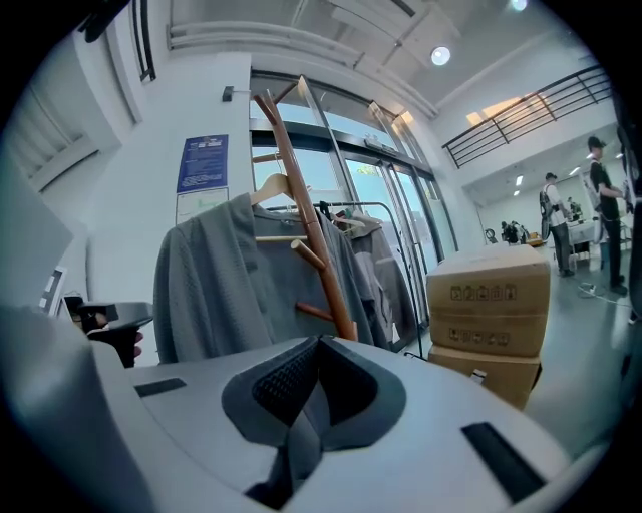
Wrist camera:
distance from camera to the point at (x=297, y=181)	11.5 inches
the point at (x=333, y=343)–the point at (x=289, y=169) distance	13.0 inches
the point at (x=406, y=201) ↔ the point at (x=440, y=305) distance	75.9 inches
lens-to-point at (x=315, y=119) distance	61.5 inches
